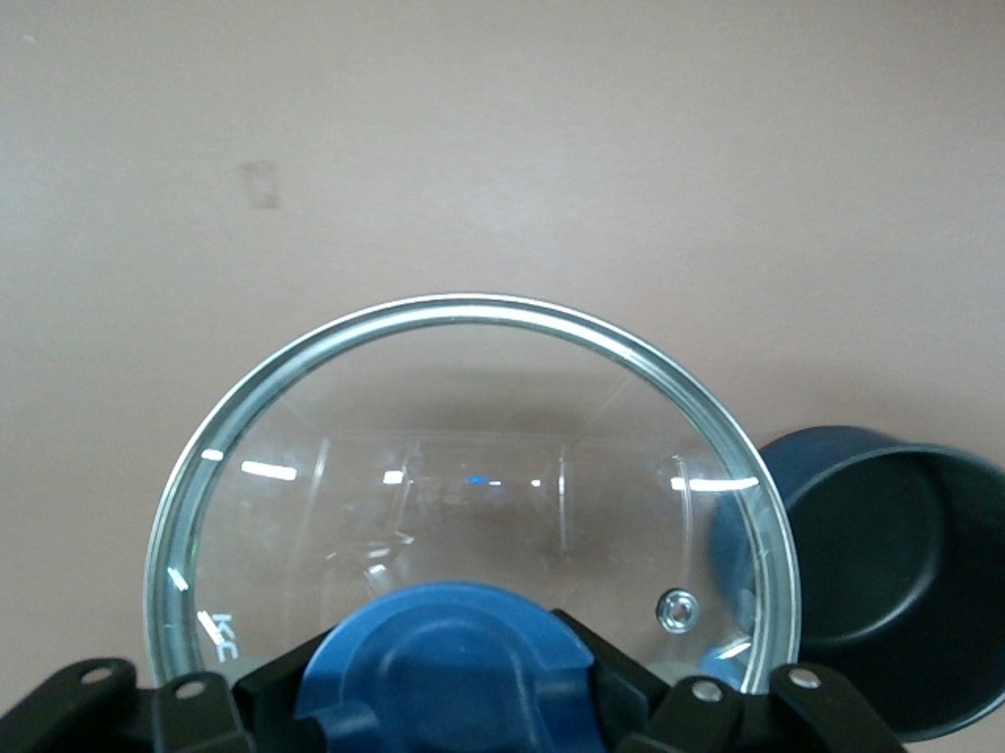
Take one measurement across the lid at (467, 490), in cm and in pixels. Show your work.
True size ≈ 16.6 cm
Opposite edges: (168, 486), (776, 495)
Size in the image = √((776 − 168)² + (495 − 486)²) = 608 px
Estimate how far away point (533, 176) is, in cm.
37.6
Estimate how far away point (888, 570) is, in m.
0.40
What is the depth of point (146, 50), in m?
0.37
